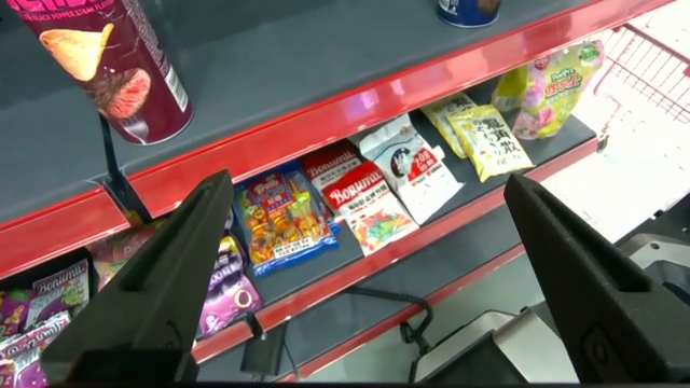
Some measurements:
From the camera's point of view, which is nearer: the spot at pixel 91,164 or the spot at pixel 386,369? Answer: the spot at pixel 91,164
Judging from the image, how far is the spot at pixel 433,338 from the spot at pixel 256,241? No need to be exact. Answer: 68 centimetres
Give me the direct distance from the spot at pixel 40,174 to the spot at pixel 254,206. No need to be exact. Answer: 42 centimetres
What's the distance from my viewpoint to the spot at pixel 433,338? No need to be exact. Answer: 106 centimetres
What is the depth value of the spot at pixel 254,206? No need to be exact. Answer: 69 centimetres
